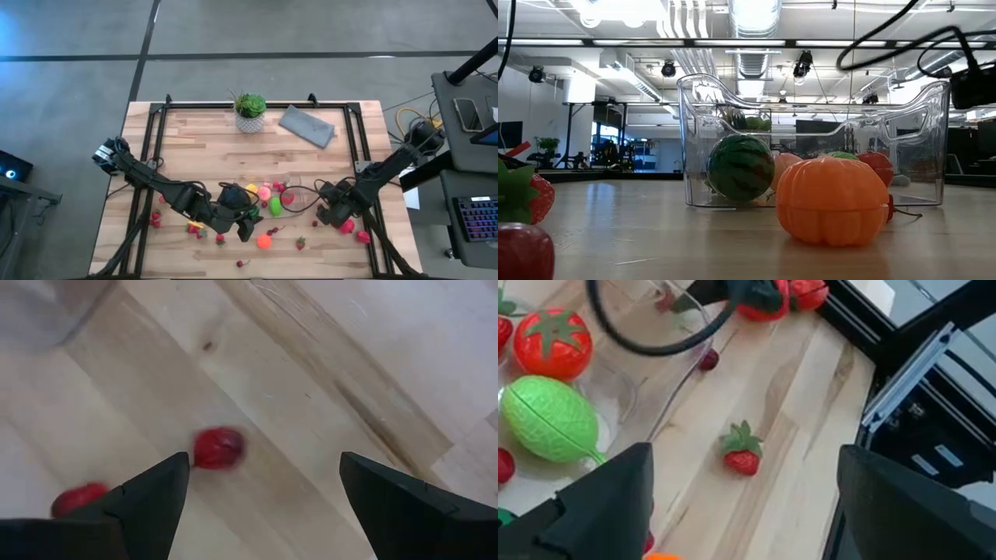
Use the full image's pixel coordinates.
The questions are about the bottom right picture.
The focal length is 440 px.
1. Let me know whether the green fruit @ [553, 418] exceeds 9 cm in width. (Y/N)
N.
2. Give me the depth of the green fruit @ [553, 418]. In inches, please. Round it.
About 11 in.
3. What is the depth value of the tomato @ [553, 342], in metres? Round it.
About 0.30 m.
